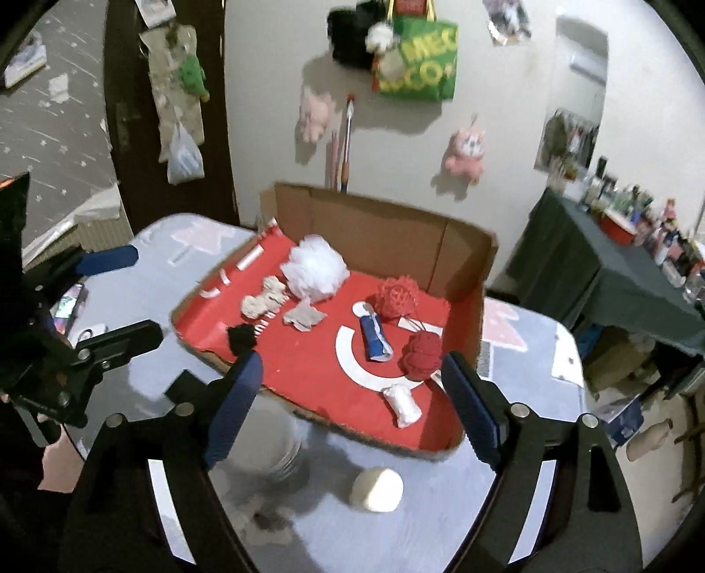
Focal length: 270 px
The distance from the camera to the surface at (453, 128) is 1033 millimetres.
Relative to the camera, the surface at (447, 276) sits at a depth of 396 millimetres.
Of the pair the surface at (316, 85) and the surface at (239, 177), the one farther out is the surface at (239, 177).
